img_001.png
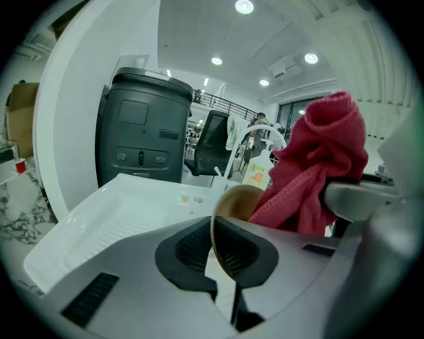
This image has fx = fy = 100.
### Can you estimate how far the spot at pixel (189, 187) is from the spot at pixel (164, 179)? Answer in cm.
30.5 centimeters

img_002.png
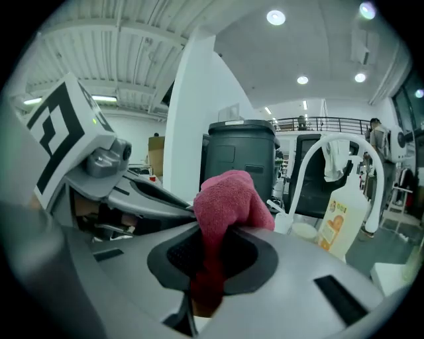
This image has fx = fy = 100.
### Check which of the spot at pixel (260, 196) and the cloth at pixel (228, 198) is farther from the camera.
the spot at pixel (260, 196)

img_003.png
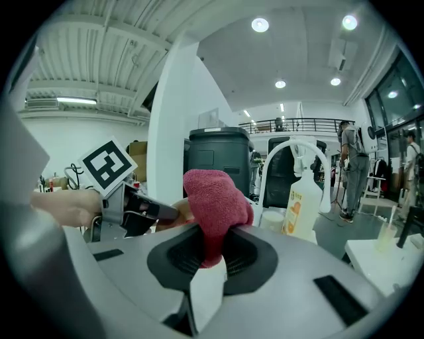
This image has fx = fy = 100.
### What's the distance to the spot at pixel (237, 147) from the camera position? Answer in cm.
75.7 centimeters

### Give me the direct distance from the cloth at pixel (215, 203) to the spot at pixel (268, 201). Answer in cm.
90.7 centimeters

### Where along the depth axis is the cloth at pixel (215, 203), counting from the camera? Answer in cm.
8.3 centimeters

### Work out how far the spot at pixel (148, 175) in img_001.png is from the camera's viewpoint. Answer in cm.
58.0 centimeters

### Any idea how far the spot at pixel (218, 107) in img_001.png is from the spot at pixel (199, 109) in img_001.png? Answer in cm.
112.9 centimeters

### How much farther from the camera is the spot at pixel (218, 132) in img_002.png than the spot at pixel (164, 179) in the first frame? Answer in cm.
10.8 centimeters

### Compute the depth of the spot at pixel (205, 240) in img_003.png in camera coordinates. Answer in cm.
8.2 centimeters

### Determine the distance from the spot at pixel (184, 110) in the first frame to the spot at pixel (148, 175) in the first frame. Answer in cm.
47.9 centimeters

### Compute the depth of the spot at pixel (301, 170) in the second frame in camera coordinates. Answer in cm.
22.6 centimeters

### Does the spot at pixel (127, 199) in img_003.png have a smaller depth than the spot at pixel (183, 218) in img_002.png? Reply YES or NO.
NO

